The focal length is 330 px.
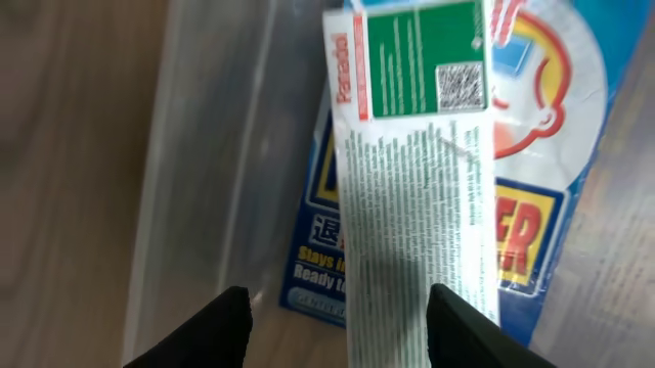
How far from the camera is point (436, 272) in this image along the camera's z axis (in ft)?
0.34

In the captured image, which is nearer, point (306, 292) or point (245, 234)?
point (306, 292)

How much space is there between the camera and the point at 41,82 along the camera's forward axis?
0.22m

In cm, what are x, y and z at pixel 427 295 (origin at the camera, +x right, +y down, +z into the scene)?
(3.1, 3.5, 10.4)

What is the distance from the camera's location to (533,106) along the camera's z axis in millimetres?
118

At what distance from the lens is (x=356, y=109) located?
0.10 m

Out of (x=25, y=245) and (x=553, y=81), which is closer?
(x=553, y=81)

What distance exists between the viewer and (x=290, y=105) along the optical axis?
17.3 cm

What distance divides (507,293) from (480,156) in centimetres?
6.0

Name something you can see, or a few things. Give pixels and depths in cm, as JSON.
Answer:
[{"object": "white-and-green box", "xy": [410, 204], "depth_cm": 10.3}, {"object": "flat blue pack", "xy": [532, 245], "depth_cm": 12.2}]

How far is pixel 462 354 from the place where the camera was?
0.231 ft

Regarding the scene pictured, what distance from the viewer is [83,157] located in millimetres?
213

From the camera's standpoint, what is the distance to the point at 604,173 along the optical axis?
14.1 cm

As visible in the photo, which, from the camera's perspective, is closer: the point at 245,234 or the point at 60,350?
the point at 245,234

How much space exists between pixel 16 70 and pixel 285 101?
195 mm

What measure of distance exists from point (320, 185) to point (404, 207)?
0.04 metres

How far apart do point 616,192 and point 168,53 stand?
0.769ft

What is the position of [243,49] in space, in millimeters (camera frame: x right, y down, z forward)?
(-47, -72, 177)
